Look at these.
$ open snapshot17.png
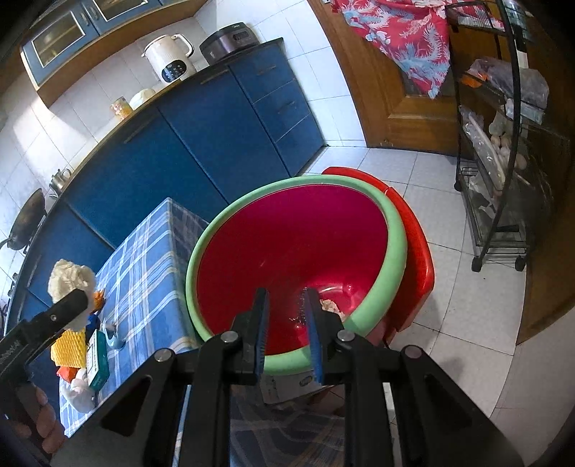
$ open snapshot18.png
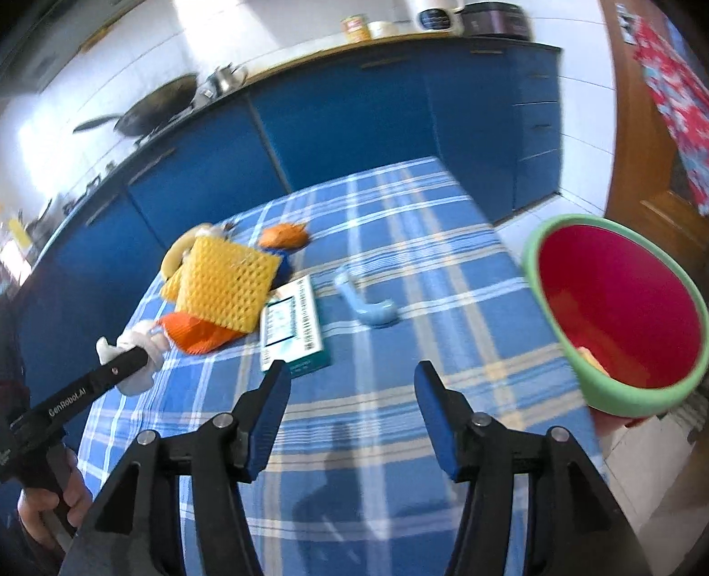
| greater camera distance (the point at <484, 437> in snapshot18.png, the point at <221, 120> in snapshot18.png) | the point at <221, 120> in snapshot18.png |
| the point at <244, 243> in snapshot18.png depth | 39 cm |
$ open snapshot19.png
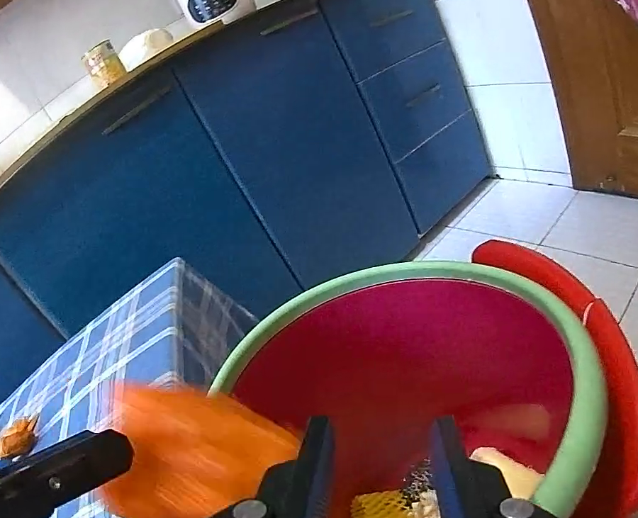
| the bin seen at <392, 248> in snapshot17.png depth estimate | 16 cm |
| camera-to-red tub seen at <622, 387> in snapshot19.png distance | 20 cm |
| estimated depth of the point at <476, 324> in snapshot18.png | 19 cm |
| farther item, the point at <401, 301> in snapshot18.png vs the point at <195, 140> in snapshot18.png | the point at <195, 140> in snapshot18.png |
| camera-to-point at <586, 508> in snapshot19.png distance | 20 cm |
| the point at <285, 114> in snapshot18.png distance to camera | 57 cm |
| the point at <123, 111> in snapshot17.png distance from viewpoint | 59 cm |
